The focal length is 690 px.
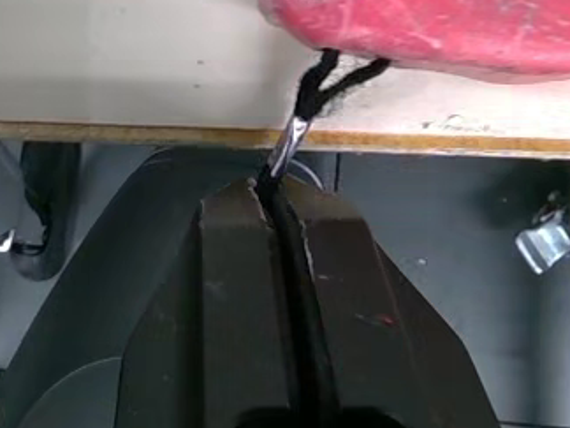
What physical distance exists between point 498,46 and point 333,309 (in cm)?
4.8

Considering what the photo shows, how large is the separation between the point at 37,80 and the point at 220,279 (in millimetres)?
55

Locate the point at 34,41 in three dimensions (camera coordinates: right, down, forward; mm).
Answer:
(-39, -27, 103)

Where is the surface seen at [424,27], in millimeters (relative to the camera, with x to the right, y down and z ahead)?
(19, -25, 94)

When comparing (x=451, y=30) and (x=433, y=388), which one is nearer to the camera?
(x=433, y=388)

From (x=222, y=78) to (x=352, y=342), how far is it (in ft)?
0.165

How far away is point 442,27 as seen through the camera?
3.68 inches

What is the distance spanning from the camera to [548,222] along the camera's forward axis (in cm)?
72.6

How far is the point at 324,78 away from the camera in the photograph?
0.318 ft

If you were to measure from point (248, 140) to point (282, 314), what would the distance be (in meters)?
0.041

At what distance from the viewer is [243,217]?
8.5 centimetres

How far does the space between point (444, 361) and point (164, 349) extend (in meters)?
0.026

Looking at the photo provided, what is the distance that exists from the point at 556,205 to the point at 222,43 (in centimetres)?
68.6

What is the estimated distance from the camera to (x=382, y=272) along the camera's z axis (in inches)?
2.90

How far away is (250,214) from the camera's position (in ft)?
0.286

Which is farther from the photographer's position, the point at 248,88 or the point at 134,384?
the point at 248,88

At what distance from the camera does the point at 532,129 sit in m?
0.109

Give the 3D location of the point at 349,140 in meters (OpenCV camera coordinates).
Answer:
(0.010, -0.012, 0.111)

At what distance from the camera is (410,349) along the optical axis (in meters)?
0.067

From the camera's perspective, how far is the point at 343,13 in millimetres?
93
